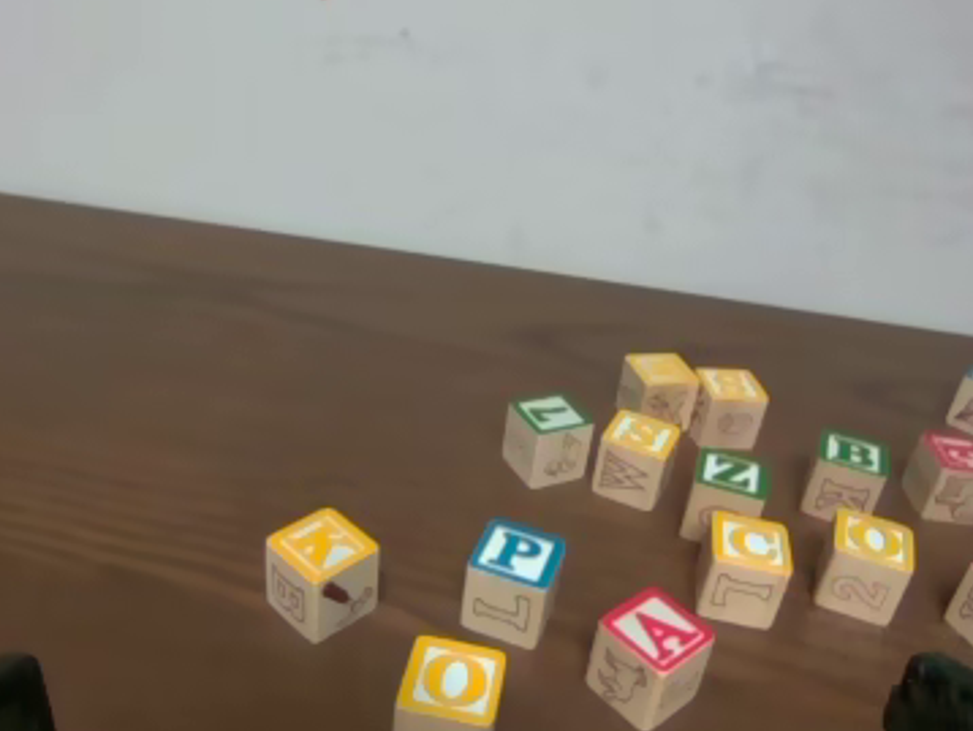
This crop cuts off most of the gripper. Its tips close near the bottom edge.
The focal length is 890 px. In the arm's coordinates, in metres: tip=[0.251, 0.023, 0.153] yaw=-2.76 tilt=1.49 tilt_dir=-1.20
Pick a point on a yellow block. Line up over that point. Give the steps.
Yellow block: pixel (452, 678)
Going straight down, the gripper lands: below the picture
Offset right in the picture ~ 0.011 m
Offset up in the picture ~ 0.123 m
Picture right, in the arm's axes = (cos(yaw), sin(yaw)) = (cos(-2.76), sin(-2.76)) = (-0.928, -0.372)
Picture up, in the arm's axes = (-sin(yaw), cos(yaw)) = (0.372, -0.928)
Move = offset right * picture right + offset up * picture up = 0.011 * (-0.928, -0.372) + 0.123 * (0.372, -0.928) = (0.036, -0.118) m
New position = tip + move = (0.251, 0.023) + (0.036, -0.118) = (0.287, -0.095) m
Distance to move = sqrt(0.036**2 + (-0.118)**2) = 0.123 m
Lined up before moving (within 0.02 m)? 0.123 >= 0.02, so no
